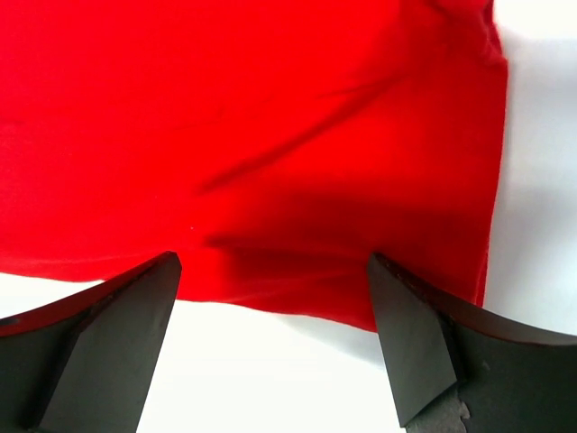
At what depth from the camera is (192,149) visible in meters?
0.159

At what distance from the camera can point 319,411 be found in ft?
0.693

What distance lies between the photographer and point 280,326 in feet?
0.628

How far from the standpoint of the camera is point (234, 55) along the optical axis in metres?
0.136

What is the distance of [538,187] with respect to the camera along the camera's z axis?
11.4 centimetres

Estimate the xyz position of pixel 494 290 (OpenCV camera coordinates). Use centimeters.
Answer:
(7.9, 2.7, 13.5)

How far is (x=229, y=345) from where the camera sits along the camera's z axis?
0.718ft

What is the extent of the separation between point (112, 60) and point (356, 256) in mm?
139

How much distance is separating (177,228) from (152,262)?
0.169ft

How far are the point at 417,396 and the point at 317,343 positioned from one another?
0.308 ft

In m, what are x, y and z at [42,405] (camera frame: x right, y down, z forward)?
(-0.048, 0.036, 0.068)

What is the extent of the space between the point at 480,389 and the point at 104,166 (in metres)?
0.185

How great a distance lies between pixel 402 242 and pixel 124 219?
5.52 inches

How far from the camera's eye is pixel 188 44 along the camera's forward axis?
0.141m

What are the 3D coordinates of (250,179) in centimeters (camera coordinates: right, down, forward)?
(-1.7, -1.8, 15.3)

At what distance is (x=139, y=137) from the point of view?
6.61 inches

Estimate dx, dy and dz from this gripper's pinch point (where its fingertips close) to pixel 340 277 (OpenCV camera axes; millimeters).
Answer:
(29, 8, 8)

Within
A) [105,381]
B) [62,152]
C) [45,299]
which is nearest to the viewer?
[105,381]

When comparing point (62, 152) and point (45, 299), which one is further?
point (45, 299)

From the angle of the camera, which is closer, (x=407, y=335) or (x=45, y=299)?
(x=407, y=335)

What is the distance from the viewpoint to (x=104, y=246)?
197mm

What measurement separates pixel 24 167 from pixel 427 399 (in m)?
0.226

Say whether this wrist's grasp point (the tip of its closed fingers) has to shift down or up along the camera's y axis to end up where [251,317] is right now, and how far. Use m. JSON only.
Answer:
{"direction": "down", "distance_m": 0.037}

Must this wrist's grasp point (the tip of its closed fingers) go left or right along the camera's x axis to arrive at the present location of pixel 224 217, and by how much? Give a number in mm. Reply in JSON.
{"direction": "left", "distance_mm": 23}

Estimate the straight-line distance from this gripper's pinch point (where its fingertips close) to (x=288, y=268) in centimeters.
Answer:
1.5

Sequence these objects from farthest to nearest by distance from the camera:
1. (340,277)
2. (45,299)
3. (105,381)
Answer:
(45,299) > (340,277) > (105,381)

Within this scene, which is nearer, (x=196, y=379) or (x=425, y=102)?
(x=425, y=102)
